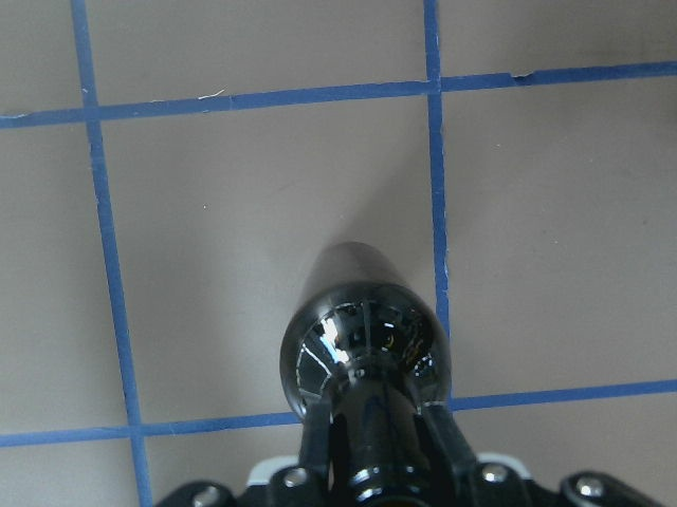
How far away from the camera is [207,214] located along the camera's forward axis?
355mm

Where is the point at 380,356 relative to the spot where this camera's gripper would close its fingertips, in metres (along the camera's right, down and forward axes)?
(0.003, -0.019, 0.029)

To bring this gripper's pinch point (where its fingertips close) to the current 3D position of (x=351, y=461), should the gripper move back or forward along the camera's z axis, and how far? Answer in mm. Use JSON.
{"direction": "back", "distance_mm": 39}

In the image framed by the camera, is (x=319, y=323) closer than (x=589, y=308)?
Yes

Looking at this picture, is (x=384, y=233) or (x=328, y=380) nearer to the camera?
(x=328, y=380)

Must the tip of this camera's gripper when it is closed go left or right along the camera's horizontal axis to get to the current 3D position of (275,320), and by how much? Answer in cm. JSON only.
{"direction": "left", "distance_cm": 6.3}

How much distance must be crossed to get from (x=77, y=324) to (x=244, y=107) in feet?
0.671

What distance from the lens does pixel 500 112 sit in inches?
13.70

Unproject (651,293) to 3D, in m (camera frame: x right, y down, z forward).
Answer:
(0.232, 0.032, 0.369)

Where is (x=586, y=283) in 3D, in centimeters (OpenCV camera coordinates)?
(18.2, 2.5, 36.7)

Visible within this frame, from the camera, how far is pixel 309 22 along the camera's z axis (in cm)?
33.7

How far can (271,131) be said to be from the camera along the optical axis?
347mm

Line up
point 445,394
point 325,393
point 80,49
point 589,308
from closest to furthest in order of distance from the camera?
point 325,393
point 445,394
point 80,49
point 589,308

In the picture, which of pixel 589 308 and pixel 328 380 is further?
pixel 589 308

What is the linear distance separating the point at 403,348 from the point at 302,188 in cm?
18.7

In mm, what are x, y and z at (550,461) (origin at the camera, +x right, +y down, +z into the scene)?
(164, 168, 387)

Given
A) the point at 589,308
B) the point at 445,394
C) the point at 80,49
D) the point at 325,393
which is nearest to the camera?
the point at 325,393

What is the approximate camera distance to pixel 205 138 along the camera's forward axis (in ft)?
1.140

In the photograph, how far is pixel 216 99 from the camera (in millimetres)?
344

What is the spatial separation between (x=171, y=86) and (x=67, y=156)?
91mm

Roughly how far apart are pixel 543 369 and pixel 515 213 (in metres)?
0.123

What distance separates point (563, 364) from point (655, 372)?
0.073 m

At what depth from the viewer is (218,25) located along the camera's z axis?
1.104ft

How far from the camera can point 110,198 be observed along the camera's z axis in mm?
352

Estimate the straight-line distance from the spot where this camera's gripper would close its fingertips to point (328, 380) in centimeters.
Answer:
3.6

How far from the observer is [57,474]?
0.382 m

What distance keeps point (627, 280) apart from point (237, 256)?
11.52 inches
